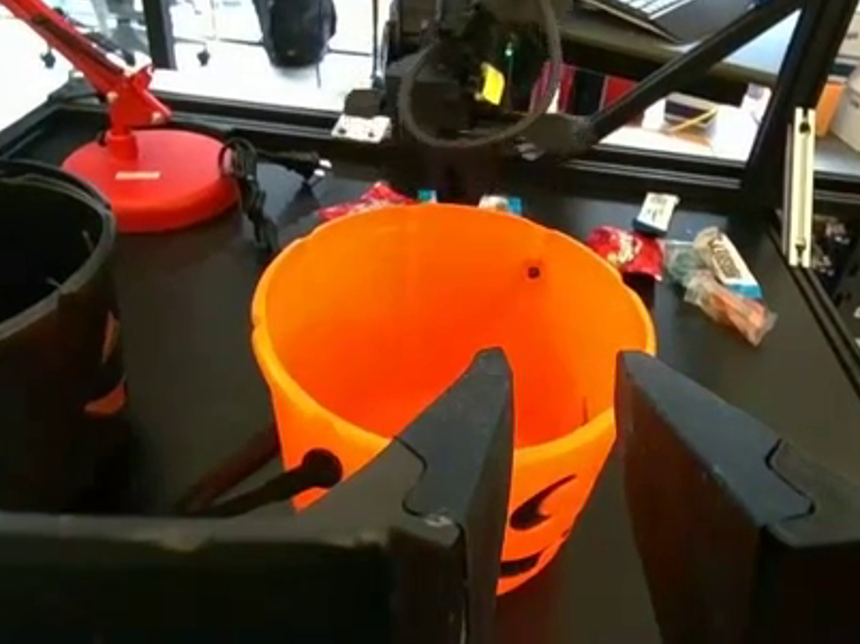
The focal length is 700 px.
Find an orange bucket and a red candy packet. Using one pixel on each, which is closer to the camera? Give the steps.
Orange bucket: at (416, 283), depth: about 38.1 cm
Red candy packet: at (630, 249), depth: about 60.0 cm
Comparison: 38.1 < 60.0
Answer: orange bucket
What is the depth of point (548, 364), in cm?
38.6
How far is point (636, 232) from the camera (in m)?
0.643
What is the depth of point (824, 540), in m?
0.050
